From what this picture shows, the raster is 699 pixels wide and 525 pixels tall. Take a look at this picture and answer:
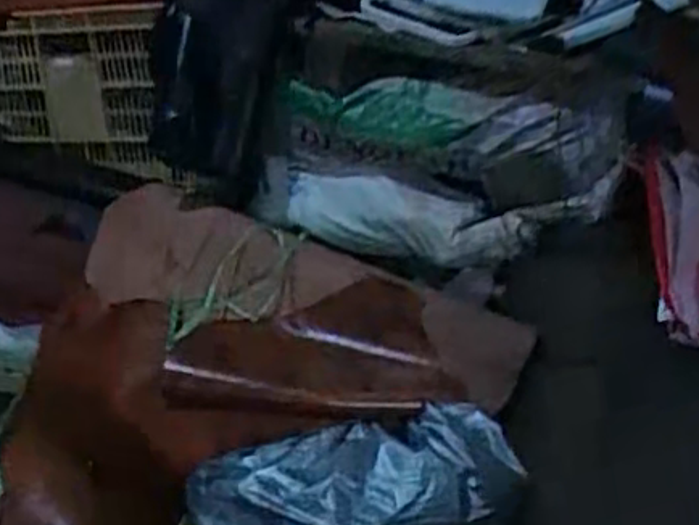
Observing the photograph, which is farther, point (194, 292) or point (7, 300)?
point (7, 300)

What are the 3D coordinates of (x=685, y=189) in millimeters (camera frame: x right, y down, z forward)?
(405, -85, 1159)

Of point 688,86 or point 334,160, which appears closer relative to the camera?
point 688,86

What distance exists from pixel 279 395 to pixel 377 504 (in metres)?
0.209

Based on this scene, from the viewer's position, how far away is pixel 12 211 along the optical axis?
1361 millimetres

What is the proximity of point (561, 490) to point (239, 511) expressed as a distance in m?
0.439

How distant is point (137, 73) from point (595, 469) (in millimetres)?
856

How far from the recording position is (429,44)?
4.043 feet

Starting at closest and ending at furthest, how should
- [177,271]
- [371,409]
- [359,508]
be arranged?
[359,508] < [371,409] < [177,271]

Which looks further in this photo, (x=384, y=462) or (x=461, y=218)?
(x=461, y=218)

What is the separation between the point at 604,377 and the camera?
45.46 inches

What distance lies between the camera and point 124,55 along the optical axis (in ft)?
4.658

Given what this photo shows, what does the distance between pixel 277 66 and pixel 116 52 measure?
0.287m

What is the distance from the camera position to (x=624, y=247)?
4.400 feet

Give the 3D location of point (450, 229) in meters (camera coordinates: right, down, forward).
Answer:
(0.143, -0.045, 1.338)

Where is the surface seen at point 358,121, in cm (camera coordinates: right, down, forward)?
(1.0, -19.2, 128.6)

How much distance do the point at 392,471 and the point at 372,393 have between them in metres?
0.140

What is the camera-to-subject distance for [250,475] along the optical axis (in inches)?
42.24

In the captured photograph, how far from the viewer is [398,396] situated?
1148mm

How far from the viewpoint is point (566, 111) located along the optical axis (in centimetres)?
120.8

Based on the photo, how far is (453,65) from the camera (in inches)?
48.66

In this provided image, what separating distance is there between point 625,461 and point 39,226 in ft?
2.925

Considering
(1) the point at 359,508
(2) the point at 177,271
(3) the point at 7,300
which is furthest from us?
(3) the point at 7,300
